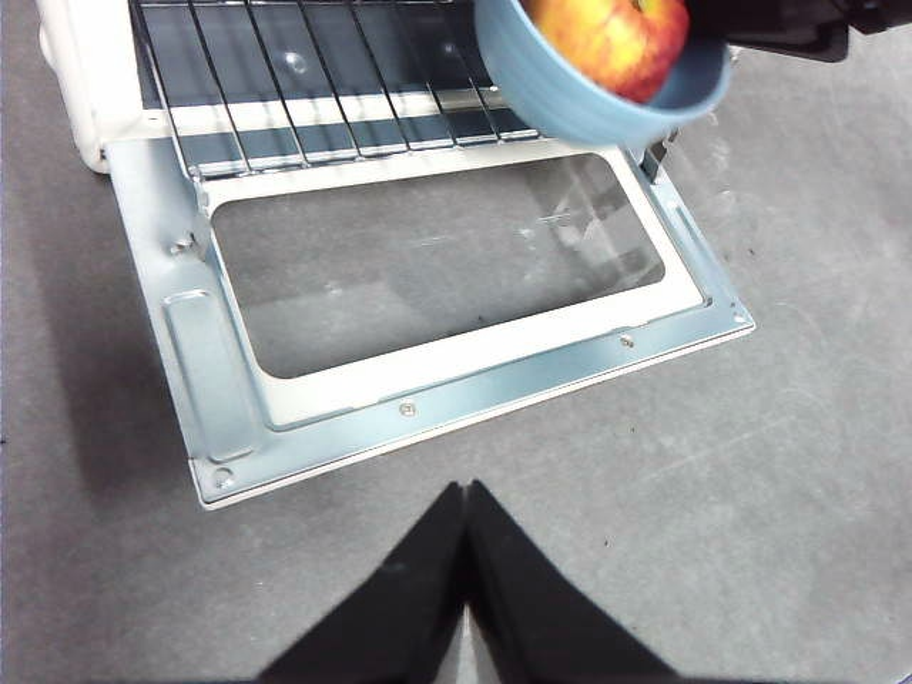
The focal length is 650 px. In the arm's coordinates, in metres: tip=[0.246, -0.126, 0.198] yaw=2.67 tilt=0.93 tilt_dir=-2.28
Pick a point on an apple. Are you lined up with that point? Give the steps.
Apple: at (612, 40)
Going straight down, the gripper lands at: (346, 625)
Error right in the picture ≈ 0.072 m
Error up in the picture ≈ 0.206 m
Picture right, in the arm's axes = (cos(yaw), sin(yaw)) = (cos(2.67), sin(2.67)) = (-0.891, 0.454)
Picture up, in the arm's axes = (-sin(yaw), cos(yaw)) = (-0.454, -0.891)
Move = error right × picture right + error up × picture up = 0.072 × (-0.891, 0.454) + 0.206 × (-0.454, -0.891) = (-0.158, -0.151) m
New position = tip + move = (0.246, -0.126) + (-0.158, -0.151) = (0.088, -0.277) m
Length of the move = √((-0.158)² + (-0.151)²) = 0.219 m
Lined up (within 0.02 m)? 0.219 ≥ 0.02, so no
